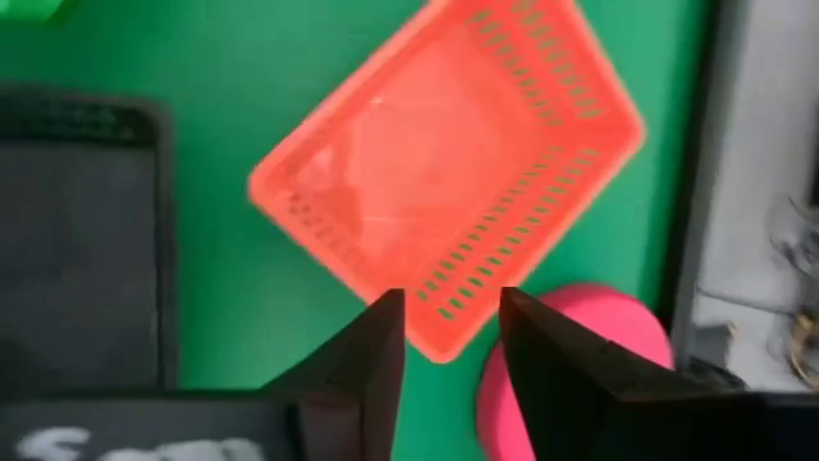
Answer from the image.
Right now, the red-orange basket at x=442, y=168 is 13 cm from the gripper tips.
